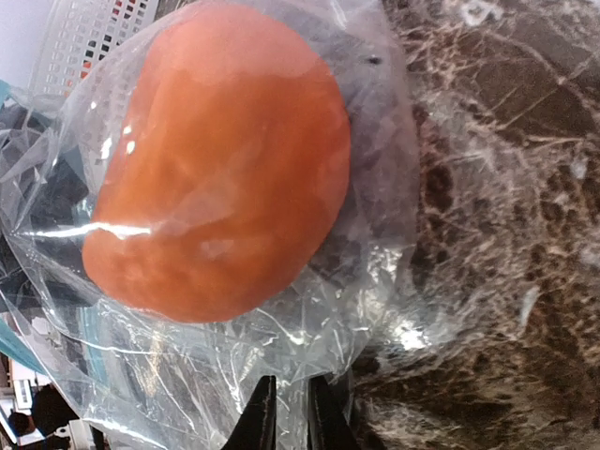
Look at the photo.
the basket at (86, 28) offset from the gripper tips along pointing direction:
0.197 metres.
the basket up/down from approach axis (gripper frame):
Up by 0.155 metres.
fingertip-to-basket lateral offset:
Left by 0.181 metres.
